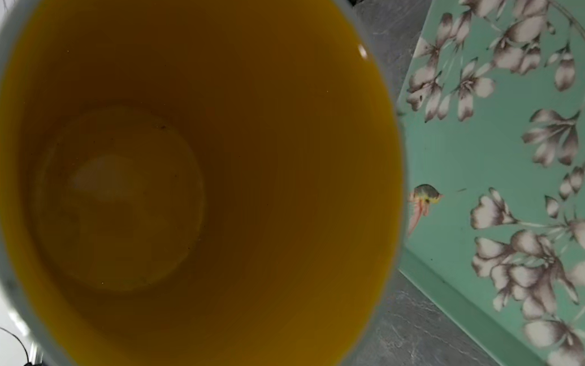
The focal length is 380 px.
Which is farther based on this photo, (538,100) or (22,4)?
(538,100)

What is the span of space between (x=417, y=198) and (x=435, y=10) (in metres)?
0.176

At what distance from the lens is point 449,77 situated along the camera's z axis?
398 mm

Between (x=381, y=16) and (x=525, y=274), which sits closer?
(x=525, y=274)

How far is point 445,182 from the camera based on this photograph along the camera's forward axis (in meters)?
0.377

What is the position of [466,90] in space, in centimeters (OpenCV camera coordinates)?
(14.7, -7.6, 37.6)

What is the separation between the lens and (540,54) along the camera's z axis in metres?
0.320

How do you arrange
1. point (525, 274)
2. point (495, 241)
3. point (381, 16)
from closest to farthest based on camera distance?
1. point (525, 274)
2. point (495, 241)
3. point (381, 16)

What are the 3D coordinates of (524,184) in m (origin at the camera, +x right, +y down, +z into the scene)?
(0.158, 0.001, 0.311)

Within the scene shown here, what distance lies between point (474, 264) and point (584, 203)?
3.36 inches

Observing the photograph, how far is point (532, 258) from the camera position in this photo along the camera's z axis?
11.66 inches

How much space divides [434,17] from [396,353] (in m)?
0.312

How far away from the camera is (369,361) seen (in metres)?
0.429

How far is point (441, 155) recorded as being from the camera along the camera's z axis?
386mm

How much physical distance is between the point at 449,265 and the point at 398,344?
0.309ft

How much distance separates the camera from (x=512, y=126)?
1.075 feet

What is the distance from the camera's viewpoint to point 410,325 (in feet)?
1.276

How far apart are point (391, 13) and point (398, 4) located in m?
0.012

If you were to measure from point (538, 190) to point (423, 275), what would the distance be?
114 mm

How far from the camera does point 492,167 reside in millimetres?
337

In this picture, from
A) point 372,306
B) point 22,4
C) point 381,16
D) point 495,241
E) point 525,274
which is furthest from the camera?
point 381,16

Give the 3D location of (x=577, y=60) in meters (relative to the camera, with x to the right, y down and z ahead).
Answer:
(0.181, -0.075, 0.295)
